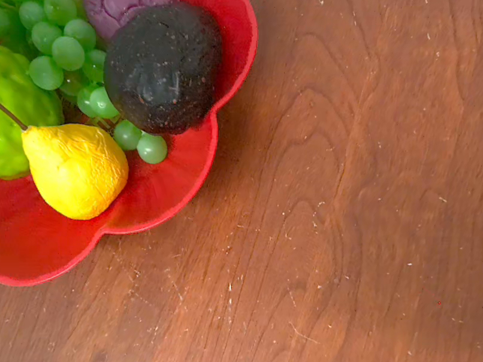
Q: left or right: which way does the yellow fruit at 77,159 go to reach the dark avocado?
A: Right.
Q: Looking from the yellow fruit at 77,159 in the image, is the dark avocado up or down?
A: Up.
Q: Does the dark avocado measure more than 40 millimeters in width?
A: Yep.
